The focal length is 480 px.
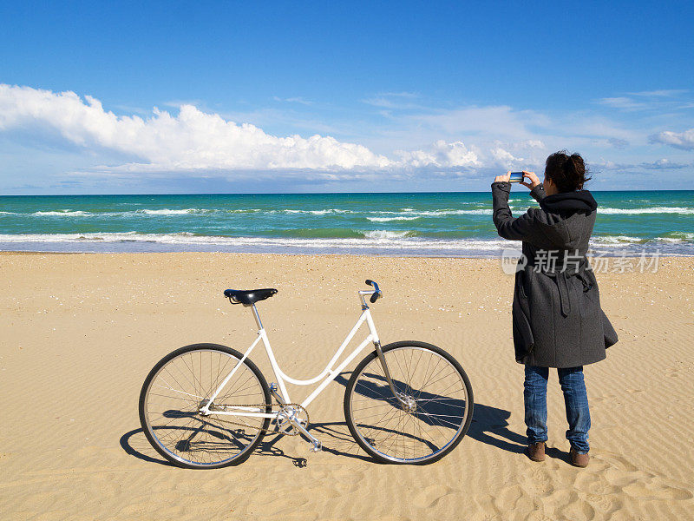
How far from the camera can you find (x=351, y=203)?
69.8 m

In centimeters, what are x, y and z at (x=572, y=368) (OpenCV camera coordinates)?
(151, 72, 324)

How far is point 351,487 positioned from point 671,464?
230cm

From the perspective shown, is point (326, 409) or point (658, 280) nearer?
point (326, 409)

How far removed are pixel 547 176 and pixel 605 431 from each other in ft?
7.38

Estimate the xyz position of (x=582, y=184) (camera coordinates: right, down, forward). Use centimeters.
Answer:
(152, -49, 313)

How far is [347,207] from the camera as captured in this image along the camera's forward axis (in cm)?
6041

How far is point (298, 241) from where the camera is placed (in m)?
26.1

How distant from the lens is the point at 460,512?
291 cm

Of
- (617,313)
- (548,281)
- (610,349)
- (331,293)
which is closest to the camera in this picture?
(548,281)

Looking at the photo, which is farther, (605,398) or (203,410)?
(605,398)

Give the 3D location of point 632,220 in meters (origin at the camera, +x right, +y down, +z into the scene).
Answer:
(20.96, -2.96, 35.50)

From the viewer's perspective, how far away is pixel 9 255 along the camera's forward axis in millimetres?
18547

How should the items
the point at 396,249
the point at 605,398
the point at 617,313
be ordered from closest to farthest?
the point at 605,398 → the point at 617,313 → the point at 396,249

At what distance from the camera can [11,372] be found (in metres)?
5.48

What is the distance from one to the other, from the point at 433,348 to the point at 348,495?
1085mm

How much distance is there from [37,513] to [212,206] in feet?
208

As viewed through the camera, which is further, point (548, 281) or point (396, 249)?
point (396, 249)

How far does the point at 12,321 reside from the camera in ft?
25.9

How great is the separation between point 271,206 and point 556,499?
60907 millimetres

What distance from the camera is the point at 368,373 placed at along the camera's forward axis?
352 cm

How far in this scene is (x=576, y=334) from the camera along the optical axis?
3113 millimetres

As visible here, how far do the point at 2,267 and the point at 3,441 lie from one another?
13553mm
